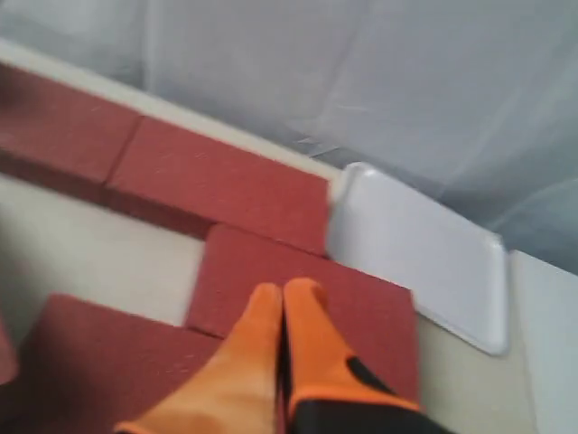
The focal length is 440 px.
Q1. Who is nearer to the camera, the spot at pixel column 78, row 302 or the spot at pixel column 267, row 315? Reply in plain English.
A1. That would be the spot at pixel column 267, row 315.

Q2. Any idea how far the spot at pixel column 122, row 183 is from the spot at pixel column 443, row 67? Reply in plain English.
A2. Best guess: 0.382 m.

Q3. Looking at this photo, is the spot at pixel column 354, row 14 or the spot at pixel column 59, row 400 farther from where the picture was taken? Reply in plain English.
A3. The spot at pixel column 354, row 14 is further.

